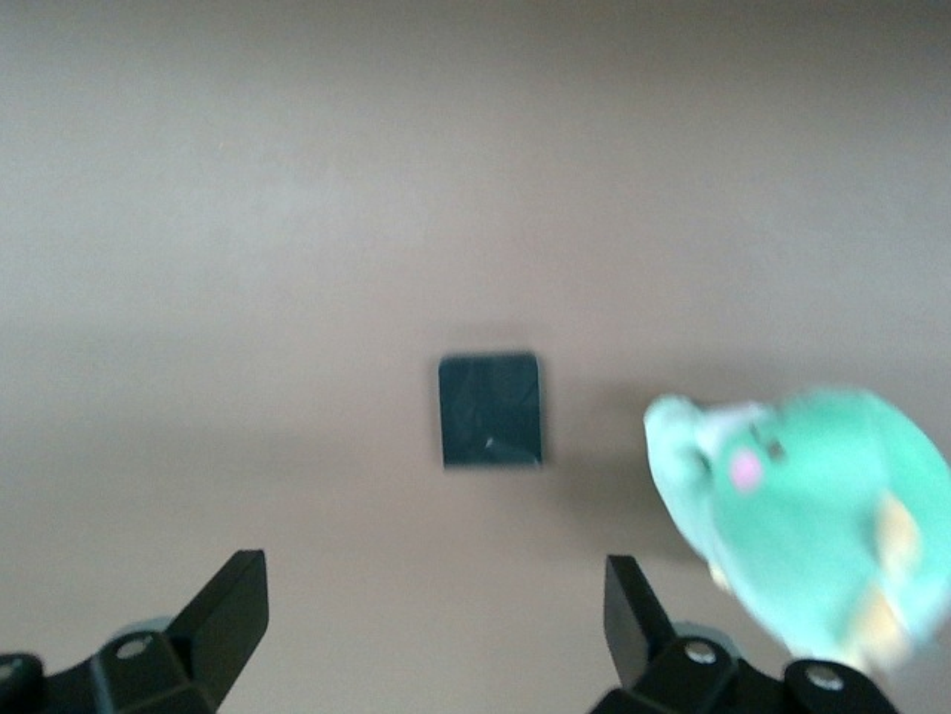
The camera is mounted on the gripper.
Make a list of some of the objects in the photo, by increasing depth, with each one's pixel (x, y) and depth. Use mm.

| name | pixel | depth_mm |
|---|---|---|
| teal plush toy | [826, 513] | 248 |
| dark teal square block | [489, 403] | 421 |

